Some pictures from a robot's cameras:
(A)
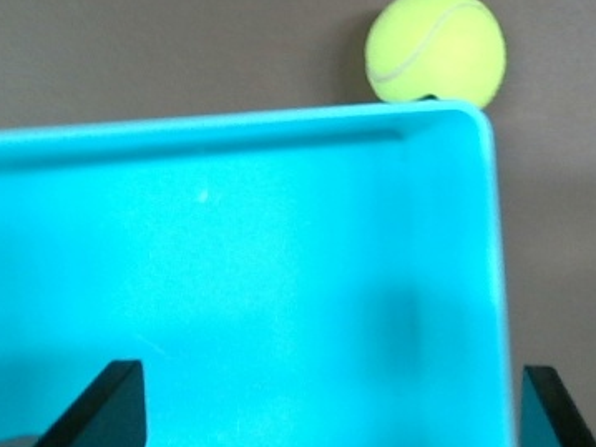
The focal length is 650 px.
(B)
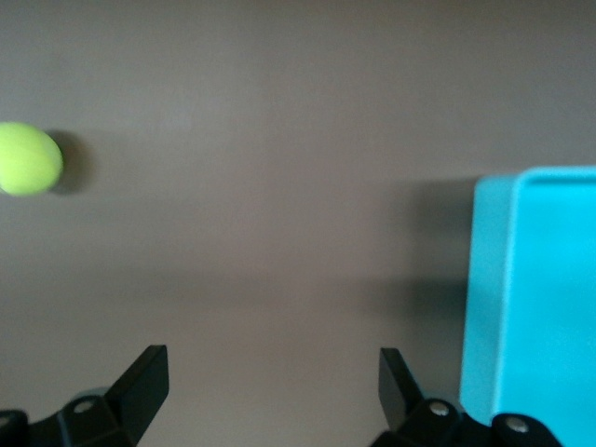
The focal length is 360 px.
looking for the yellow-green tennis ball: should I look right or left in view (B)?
left

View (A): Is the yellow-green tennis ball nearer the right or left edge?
right

